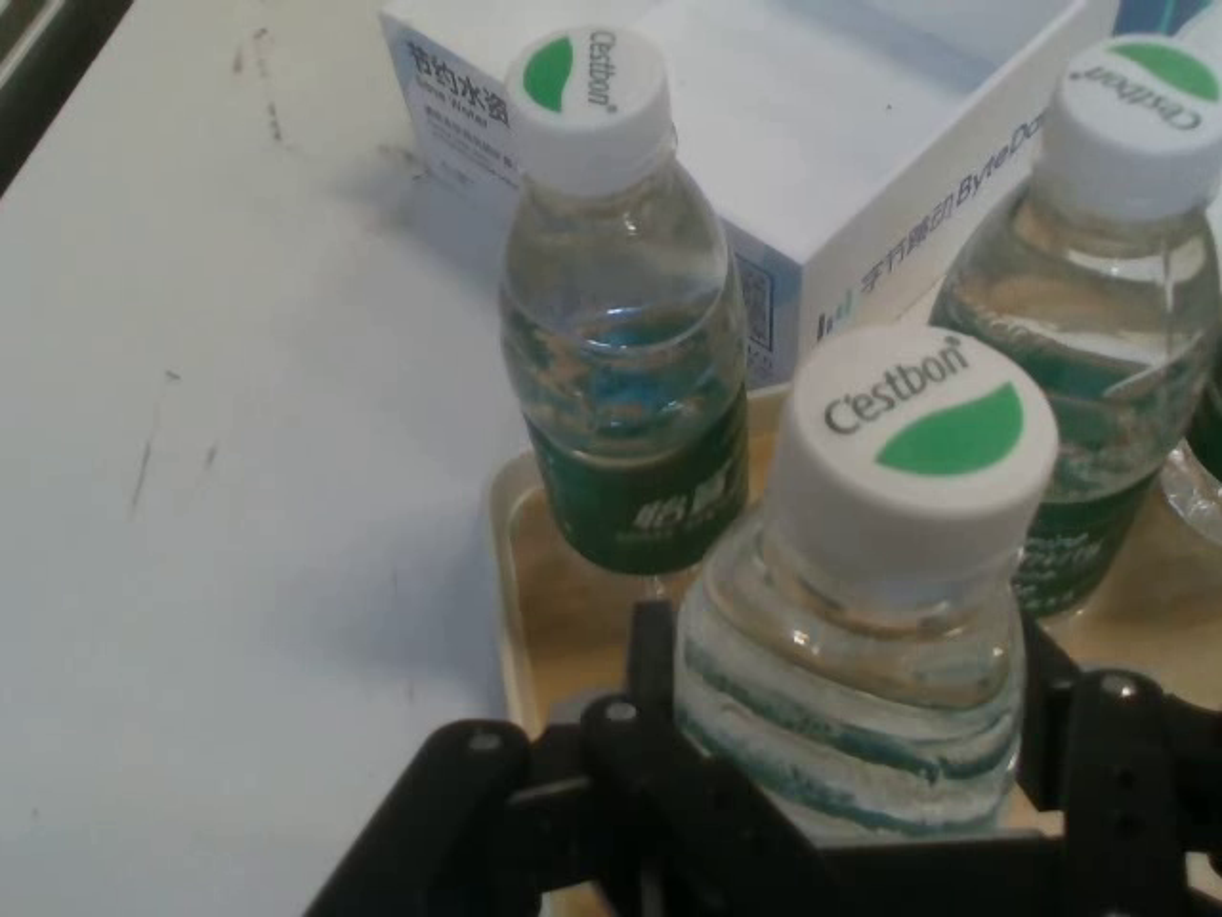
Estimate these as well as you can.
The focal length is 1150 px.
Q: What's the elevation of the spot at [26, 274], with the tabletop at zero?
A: 0.0 inches
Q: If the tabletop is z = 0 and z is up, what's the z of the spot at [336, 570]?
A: 0.0 inches
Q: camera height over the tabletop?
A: 13.1 inches
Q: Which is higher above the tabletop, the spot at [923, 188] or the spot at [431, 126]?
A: the spot at [923, 188]
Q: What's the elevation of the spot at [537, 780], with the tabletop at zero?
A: 7.9 inches
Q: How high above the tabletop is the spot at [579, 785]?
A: 7.9 inches
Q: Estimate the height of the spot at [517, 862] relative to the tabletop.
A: 7.8 inches
